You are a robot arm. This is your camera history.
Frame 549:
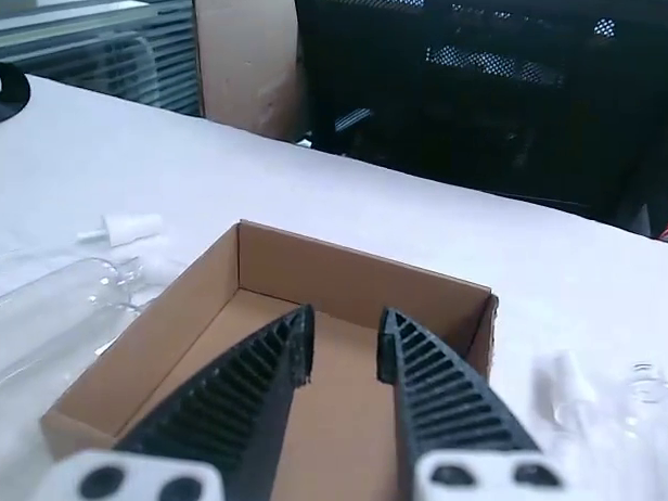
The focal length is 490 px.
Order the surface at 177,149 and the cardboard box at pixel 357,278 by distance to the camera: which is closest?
cardboard box at pixel 357,278
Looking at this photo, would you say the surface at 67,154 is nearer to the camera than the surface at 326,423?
nope
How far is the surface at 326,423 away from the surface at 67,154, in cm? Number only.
37.1
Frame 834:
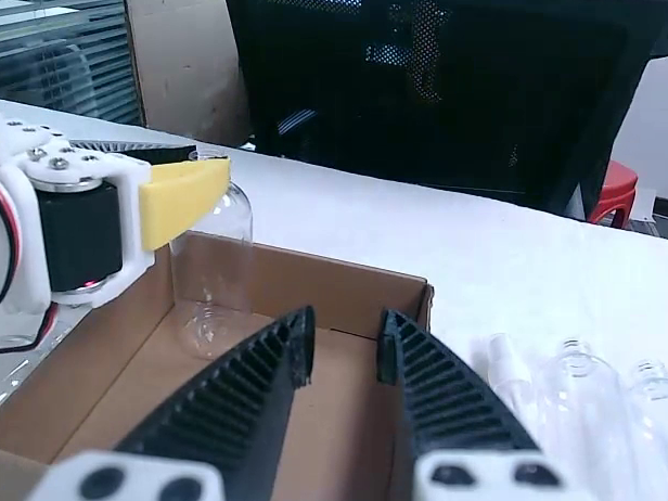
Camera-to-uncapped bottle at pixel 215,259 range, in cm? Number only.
28.2
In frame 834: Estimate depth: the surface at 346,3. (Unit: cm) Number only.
58.2
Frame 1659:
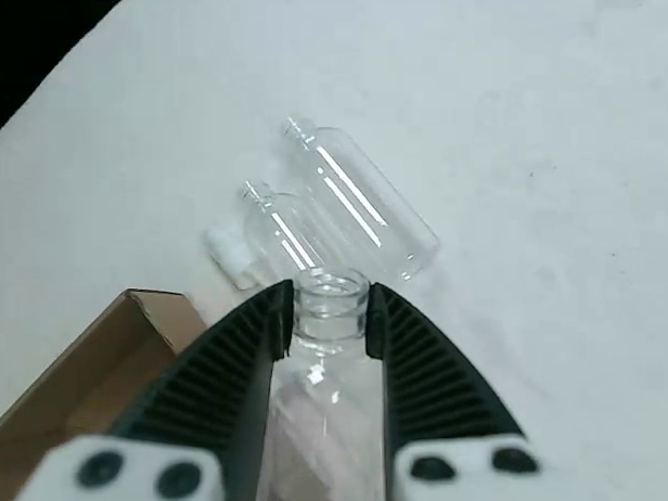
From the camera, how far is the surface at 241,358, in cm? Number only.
10.9
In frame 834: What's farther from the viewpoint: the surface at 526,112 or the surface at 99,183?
surface at 526,112
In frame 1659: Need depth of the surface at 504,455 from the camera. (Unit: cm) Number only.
7.7
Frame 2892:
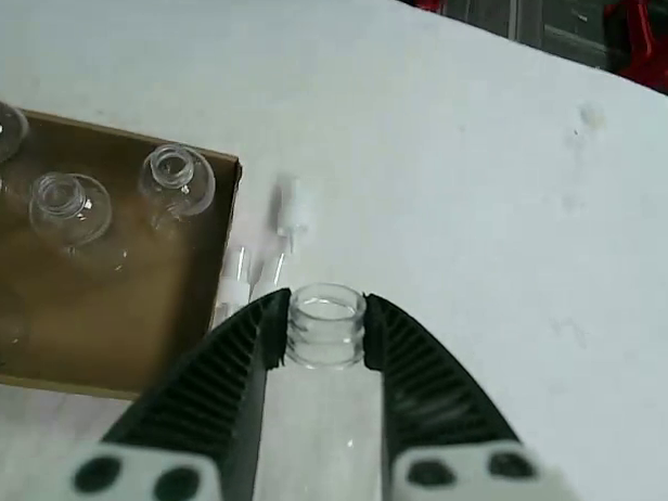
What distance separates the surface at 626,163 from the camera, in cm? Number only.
46.1
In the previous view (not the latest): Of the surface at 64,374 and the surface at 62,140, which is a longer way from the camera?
surface at 62,140
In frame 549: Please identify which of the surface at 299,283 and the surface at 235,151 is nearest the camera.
surface at 299,283
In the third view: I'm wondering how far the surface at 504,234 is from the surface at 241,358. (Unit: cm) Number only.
20.1
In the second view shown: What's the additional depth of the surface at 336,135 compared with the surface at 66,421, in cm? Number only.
45.7
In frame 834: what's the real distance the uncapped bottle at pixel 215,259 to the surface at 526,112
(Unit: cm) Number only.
50.3
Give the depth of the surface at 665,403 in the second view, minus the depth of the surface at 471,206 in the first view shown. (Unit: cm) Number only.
-20.1
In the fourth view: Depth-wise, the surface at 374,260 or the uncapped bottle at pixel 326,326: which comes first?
uncapped bottle at pixel 326,326
